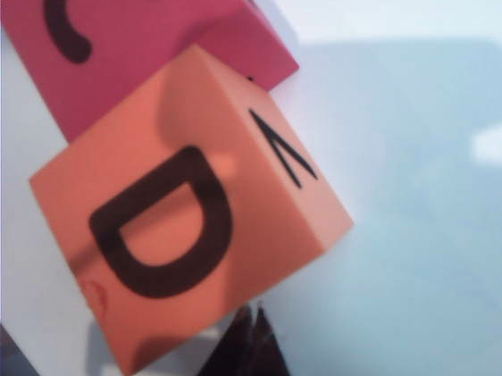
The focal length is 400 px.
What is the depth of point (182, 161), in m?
0.08
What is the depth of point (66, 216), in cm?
9.1
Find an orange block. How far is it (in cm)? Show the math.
Position in the image: (191, 199)
Opposite edges: (115, 106), (241, 303)
Apparent size = √((241 − 115)² + (303 − 106)²) = 234 px
Actual size ≈ 4.9 cm
Distance = focal length × actual size / apparent size = 400 × 4.9 / 234 = 8.4 cm
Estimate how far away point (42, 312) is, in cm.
15.2
